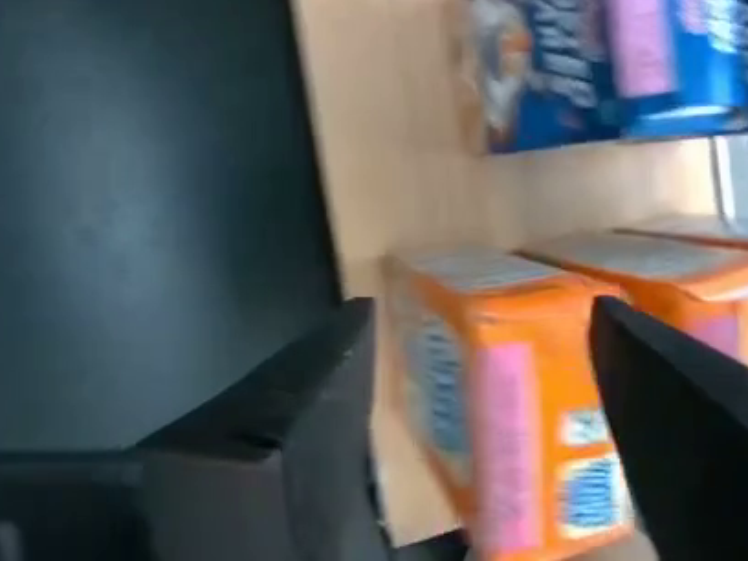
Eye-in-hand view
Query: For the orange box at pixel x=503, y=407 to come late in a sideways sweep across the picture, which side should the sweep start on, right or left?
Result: left
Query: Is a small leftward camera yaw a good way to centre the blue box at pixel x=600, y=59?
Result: no
